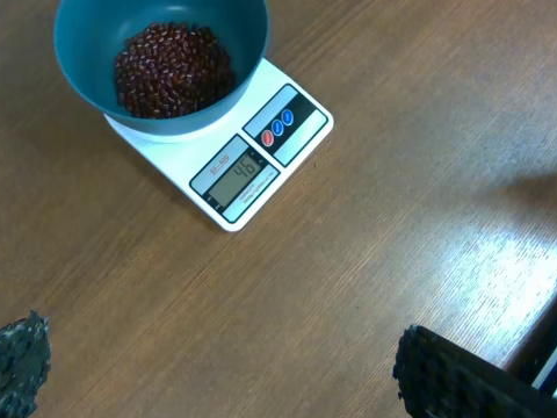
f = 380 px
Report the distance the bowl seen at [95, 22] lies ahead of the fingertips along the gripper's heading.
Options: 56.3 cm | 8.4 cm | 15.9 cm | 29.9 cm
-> 29.9 cm
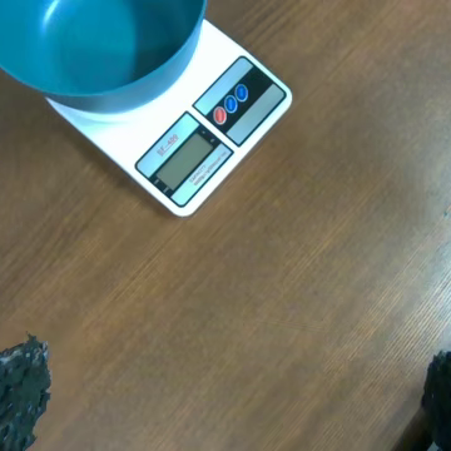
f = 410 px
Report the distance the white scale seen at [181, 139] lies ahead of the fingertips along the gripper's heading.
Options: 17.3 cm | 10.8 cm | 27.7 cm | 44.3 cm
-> 27.7 cm
